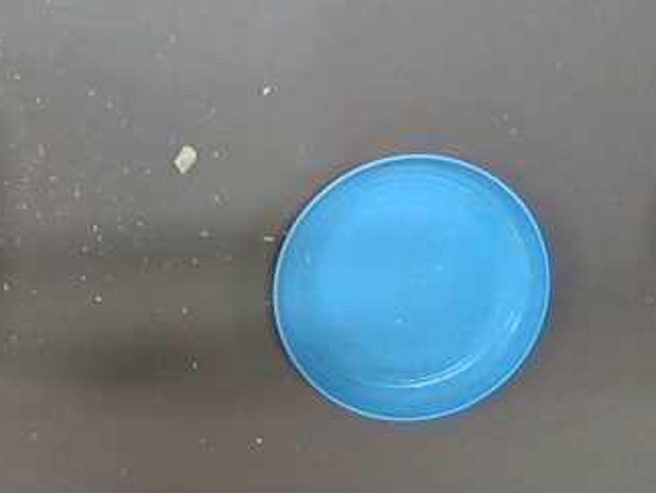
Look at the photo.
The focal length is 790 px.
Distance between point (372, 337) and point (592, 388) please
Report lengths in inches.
6.9 in
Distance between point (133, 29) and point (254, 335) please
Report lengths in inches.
9.5 in
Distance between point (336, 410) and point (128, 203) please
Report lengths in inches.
8.9 in
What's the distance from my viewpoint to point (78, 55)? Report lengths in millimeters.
535 mm
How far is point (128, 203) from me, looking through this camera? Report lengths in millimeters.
562 mm
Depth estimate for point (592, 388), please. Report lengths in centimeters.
64.0 cm
